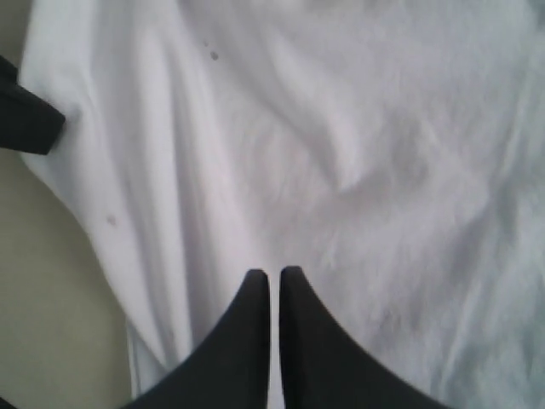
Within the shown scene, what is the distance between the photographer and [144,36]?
21.4 cm

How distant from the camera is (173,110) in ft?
0.677

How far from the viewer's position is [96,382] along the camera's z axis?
215 mm

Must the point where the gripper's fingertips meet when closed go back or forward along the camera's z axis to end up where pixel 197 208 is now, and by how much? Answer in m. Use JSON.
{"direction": "forward", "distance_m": 0.079}

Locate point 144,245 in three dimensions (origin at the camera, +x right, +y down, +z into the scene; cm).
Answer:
(-6.2, 2.9, 20.5)

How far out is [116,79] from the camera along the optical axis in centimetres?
22.1

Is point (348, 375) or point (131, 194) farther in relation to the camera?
point (131, 194)

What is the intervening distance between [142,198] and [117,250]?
0.029 m

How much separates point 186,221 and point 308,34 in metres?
0.103

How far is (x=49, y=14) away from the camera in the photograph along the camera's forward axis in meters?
0.236

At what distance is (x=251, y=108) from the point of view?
0.201 m

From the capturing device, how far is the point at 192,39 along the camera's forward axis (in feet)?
0.688

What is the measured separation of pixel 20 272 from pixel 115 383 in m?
0.083

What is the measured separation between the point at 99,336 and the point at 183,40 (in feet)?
0.513

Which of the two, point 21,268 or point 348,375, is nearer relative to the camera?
point 348,375

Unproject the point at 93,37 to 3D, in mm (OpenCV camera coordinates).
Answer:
(-96, -80, 229)

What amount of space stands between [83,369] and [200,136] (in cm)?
13.5

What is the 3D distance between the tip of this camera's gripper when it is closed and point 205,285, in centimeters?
8.3

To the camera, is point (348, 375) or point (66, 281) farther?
point (66, 281)

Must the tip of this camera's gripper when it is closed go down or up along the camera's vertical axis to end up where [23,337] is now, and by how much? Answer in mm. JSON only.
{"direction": "down", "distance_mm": 49}

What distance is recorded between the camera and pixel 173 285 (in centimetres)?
19.8

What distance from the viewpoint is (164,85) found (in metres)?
0.209

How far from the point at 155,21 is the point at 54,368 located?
7.39 inches

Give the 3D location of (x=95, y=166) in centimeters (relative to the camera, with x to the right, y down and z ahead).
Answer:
(-9.0, -1.0, 21.6)

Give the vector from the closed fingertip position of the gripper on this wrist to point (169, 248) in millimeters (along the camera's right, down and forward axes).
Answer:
(-49, -5, 79)
